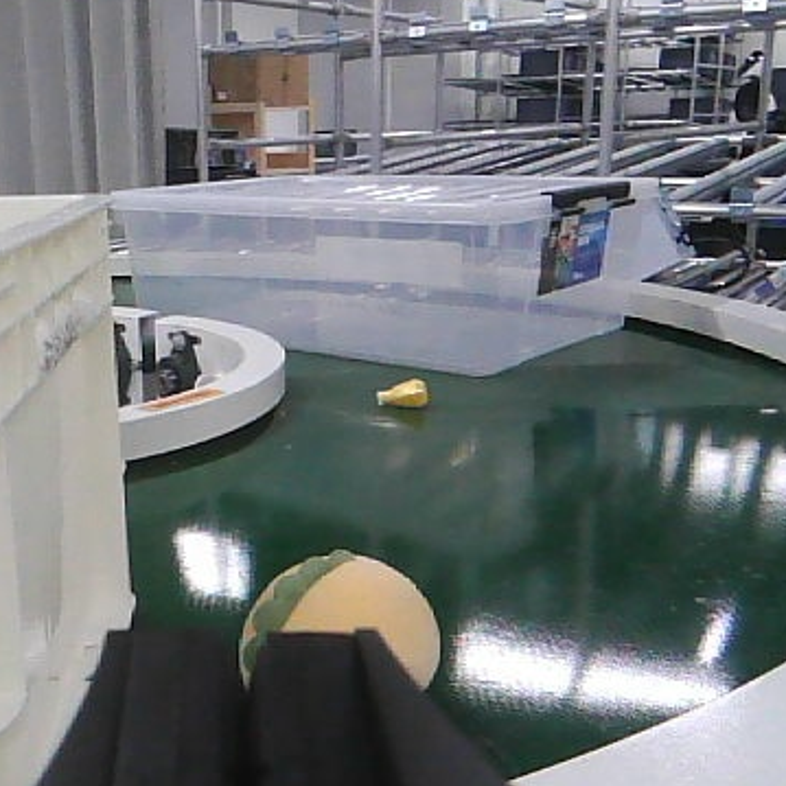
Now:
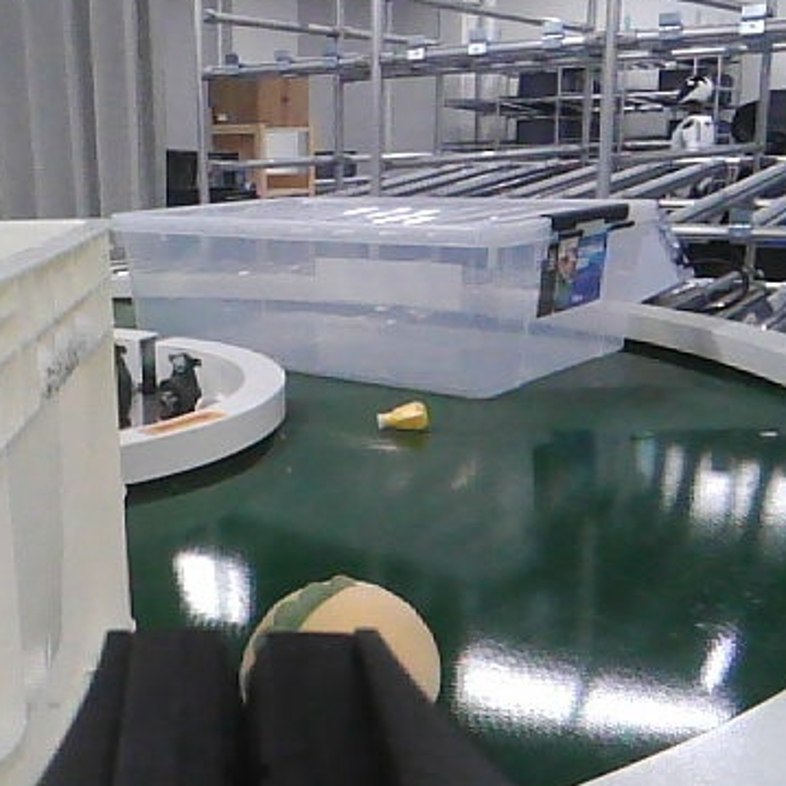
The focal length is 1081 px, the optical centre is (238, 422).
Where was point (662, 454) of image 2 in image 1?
[661, 431]
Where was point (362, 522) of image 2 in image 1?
[361, 499]
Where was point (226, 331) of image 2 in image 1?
[226, 309]
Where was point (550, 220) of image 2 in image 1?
[551, 197]
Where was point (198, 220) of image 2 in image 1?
[197, 198]
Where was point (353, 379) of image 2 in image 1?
[353, 357]
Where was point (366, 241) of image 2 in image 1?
[367, 220]
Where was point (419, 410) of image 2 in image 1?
[418, 388]
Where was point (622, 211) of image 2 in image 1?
[624, 189]
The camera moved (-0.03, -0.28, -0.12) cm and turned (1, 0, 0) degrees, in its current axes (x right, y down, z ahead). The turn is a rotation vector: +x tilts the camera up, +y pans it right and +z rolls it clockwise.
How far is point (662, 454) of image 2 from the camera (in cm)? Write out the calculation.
In image 1: (661, 431)
Lens distortion: small
Corrected for the turn = (661, 431) rotated by (-1, 0, 0) degrees = (661, 450)
Disparity in y = 450 − 454 = -4 px, too small to triangulate
Estimated depth ≈ 89.2 cm
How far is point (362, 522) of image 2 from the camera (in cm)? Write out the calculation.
In image 1: (361, 499)
Lens distortion: small
Corrected for the turn = (361, 499) rotated by (-1, 0, 0) degrees = (361, 518)
Disparity in y = 518 − 522 = -4 px, too small to triangulate
Estimated depth ≈ 75.9 cm
